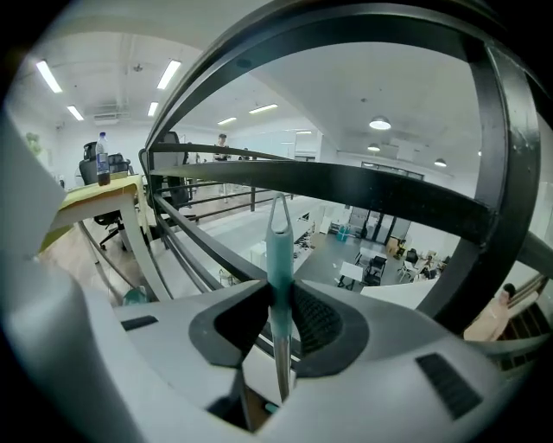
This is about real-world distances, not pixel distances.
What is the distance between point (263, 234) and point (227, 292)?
198.6cm

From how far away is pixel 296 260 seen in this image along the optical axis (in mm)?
3994

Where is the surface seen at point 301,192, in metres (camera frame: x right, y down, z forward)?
(0.020, -0.022, 0.114)

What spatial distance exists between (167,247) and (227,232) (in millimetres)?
648

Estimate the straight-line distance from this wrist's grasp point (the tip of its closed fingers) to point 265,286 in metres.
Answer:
0.011

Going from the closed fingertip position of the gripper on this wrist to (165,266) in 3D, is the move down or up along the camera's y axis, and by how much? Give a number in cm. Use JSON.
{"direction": "down", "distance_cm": 31.8}

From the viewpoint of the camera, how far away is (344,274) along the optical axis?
3.537 metres

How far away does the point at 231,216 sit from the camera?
1.776m

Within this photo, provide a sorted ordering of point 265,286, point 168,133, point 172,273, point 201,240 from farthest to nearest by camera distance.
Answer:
point 168,133, point 172,273, point 201,240, point 265,286

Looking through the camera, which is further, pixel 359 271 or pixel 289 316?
pixel 359 271

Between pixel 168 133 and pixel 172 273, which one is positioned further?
pixel 168 133

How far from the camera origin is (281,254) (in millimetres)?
94

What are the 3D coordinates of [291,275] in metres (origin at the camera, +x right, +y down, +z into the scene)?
(0.010, 0.046, 0.099)

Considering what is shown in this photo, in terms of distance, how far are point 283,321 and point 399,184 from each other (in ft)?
0.482

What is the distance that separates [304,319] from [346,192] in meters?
0.103

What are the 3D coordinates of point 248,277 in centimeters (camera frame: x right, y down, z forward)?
(-5.2, 10.1, 20.7)

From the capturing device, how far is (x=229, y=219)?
5.597 ft

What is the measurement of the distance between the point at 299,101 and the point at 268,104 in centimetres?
204.2

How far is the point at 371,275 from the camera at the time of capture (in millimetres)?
3662

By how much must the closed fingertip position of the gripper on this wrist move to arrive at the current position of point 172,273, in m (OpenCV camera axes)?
(-0.742, 0.340, 0.619)

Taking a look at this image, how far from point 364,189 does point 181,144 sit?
1.454 metres

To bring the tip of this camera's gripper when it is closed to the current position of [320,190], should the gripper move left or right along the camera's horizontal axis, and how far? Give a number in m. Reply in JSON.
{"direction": "right", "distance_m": 0.041}

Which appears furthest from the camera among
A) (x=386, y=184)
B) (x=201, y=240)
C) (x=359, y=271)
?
(x=359, y=271)

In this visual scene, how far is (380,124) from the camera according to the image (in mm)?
2178

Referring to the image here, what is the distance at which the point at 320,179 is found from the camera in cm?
10.1

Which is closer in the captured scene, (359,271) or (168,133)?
(168,133)

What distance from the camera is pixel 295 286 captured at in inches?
3.78
